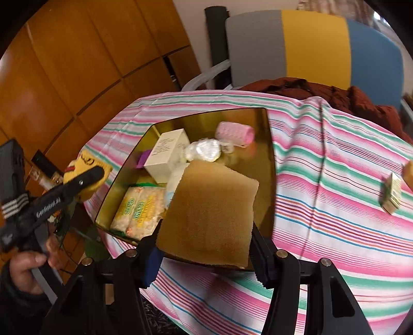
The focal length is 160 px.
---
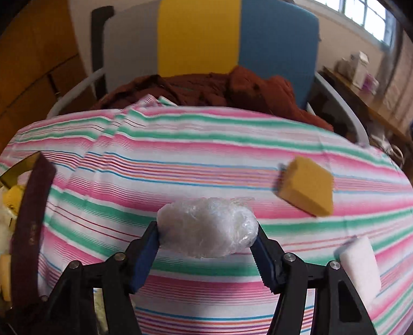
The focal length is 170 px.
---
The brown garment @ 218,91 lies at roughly twenty-one inches from the camera.
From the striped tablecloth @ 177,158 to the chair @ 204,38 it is twenty-six inches.
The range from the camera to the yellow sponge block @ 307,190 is six inches.
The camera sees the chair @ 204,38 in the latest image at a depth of twenty-two inches.
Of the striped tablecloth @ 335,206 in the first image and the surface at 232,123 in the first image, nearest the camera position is the striped tablecloth @ 335,206 in the first image.
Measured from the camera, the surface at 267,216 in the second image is seven inches away.
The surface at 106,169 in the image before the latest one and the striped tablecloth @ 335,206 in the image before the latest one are thirteen inches apart.
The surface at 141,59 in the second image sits twenty-seven inches from the camera.
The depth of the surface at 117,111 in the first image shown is thirty-three inches.
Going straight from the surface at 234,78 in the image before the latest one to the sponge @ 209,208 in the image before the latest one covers forty-three inches.
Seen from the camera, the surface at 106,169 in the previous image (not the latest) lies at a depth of seven inches.
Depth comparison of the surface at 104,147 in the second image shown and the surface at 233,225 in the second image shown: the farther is the surface at 104,147 in the second image shown.
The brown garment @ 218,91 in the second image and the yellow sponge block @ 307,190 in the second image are nineteen inches apart.
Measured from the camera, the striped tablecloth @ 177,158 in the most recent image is nine inches away.
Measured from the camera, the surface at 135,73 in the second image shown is twenty-nine inches away.
